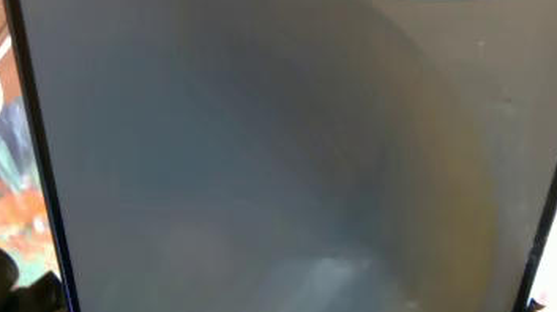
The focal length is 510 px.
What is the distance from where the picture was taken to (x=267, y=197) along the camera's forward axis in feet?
0.258

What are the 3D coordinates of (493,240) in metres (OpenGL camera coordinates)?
(0.034, -0.013, -0.082)

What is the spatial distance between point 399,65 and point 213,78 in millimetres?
26

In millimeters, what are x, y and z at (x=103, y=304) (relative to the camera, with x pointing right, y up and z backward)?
(-29, -25, -85)

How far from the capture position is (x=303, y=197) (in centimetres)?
7.9

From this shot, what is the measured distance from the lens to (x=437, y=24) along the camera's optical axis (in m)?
0.068

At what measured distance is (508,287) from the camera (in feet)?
0.279

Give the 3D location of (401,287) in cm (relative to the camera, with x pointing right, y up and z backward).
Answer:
(2.0, -2.2, -8.5)

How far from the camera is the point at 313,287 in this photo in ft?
0.281

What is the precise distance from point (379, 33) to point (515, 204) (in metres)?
0.034

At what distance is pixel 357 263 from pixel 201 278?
0.026 meters

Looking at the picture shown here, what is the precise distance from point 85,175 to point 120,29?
23 millimetres

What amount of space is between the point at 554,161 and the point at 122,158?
64 millimetres

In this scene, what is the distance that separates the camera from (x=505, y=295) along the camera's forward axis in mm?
86

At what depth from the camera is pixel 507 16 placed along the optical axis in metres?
0.067

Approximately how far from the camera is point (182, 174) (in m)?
0.077

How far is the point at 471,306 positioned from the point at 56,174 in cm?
7.0

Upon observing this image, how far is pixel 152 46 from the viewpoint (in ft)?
0.227
